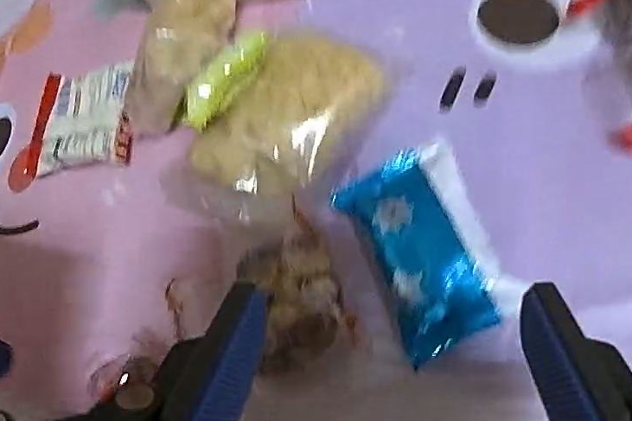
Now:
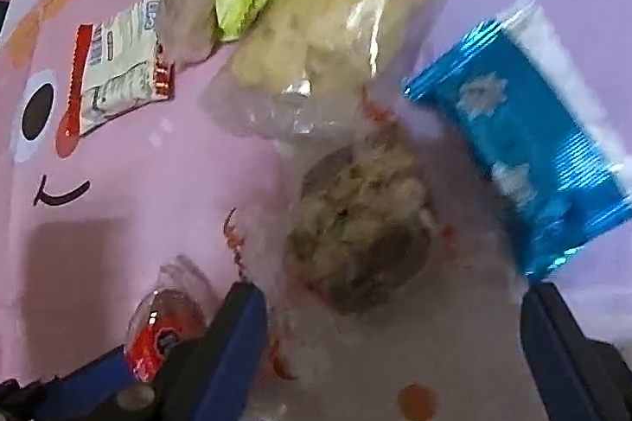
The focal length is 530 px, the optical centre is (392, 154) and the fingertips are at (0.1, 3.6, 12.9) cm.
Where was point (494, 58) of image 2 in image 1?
[407, 185]
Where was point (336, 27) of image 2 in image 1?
[284, 140]
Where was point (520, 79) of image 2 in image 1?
[424, 206]
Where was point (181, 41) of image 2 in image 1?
[146, 117]
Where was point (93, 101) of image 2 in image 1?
[55, 150]
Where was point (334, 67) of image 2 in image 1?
[276, 173]
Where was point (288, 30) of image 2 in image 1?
[243, 134]
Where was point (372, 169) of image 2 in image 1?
[296, 267]
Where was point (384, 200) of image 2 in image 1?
[303, 293]
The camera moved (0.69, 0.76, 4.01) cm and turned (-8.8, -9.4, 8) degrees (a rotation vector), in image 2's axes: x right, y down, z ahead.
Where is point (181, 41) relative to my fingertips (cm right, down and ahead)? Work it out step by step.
Match in image 1: (146, 117)
Lens distortion: too large to triangulate
Depth by eye ≈ 21.0 cm
Right of the camera ≈ -9.0 cm
Down from the camera ≈ -4.9 cm
From the fingertips = (right, down, depth) - fingertips = (-9.0, -4.9, 21.0) - (0.1, 3.6, 12.9) = (-9.1, -8.5, 8.1) cm
Between the fingers? no
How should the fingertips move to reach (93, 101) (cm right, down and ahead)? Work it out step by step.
Match in image 1: (55, 150)
Lens distortion: too large to triangulate
Depth by eye ≈ 24.8 cm
Right of the camera ≈ -15.8 cm
Down from the camera ≈ -2.8 cm
From the fingertips = (right, down, depth) - fingertips = (-15.8, -2.8, 24.8) - (0.1, 3.6, 12.9) = (-15.9, -6.4, 11.9) cm
Between the fingers? no
